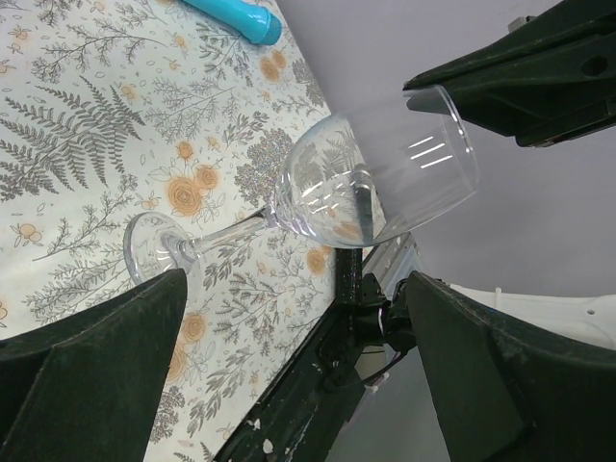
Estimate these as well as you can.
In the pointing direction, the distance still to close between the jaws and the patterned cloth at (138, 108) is 28 cm.
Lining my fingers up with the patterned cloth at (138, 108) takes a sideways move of 17 cm left.
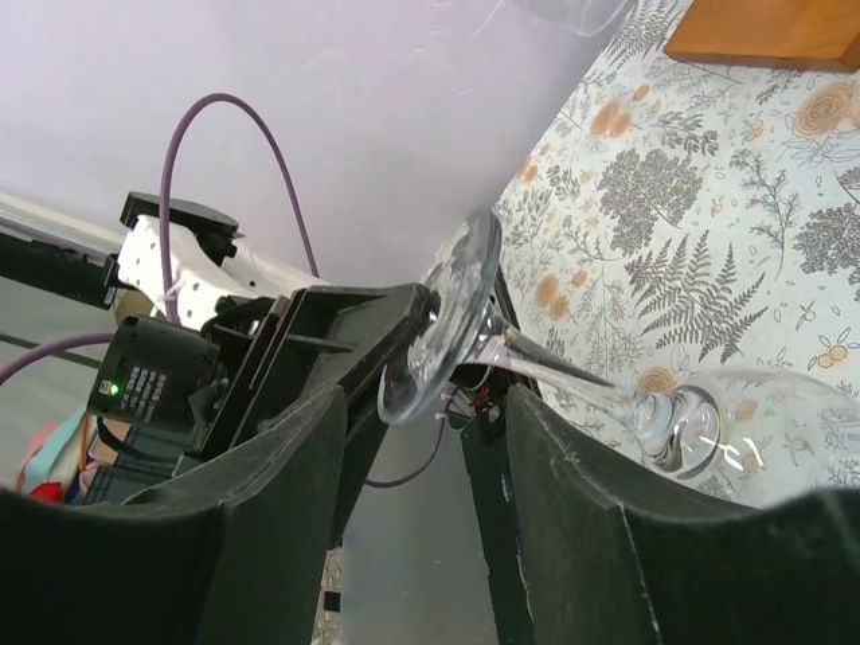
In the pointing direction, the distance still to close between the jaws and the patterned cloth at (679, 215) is 30 cm.
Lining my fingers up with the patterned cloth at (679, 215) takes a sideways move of 22 cm right.
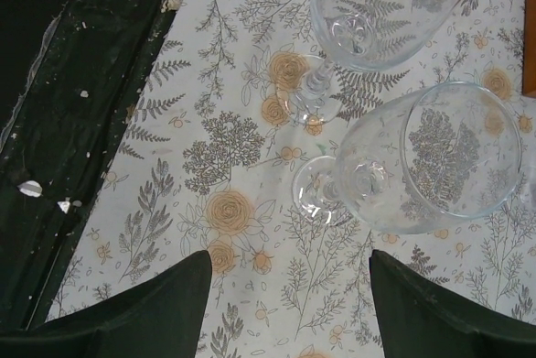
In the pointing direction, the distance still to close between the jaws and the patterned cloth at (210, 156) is 17 cm.
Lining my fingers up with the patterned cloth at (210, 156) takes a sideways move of 7 cm left.
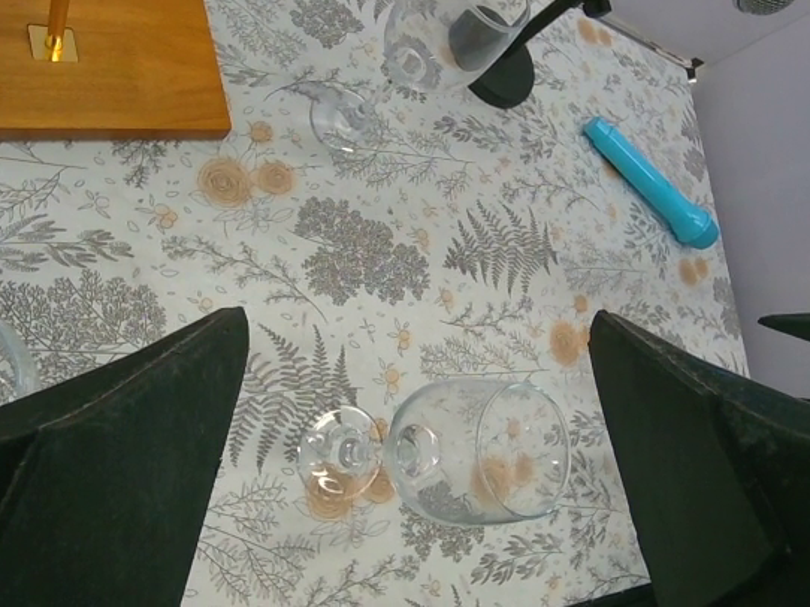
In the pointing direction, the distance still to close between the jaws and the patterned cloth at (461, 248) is 28 cm.
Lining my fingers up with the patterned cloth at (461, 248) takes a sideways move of 3 cm right.
